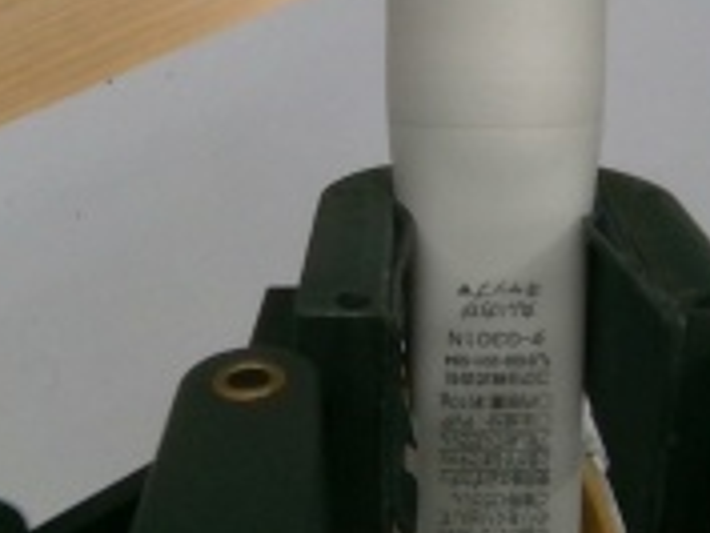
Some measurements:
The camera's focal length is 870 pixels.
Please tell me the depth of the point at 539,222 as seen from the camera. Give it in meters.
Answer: It's about 0.082 m away.
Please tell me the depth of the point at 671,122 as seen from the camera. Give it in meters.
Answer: It's about 0.300 m away.
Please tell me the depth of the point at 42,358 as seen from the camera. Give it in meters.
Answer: It's about 0.246 m away.
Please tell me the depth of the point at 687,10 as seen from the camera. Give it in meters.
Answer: It's about 0.333 m away.
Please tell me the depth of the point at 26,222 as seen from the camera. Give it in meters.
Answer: It's about 0.271 m away.
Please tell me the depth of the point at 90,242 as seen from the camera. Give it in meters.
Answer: It's about 0.267 m away.
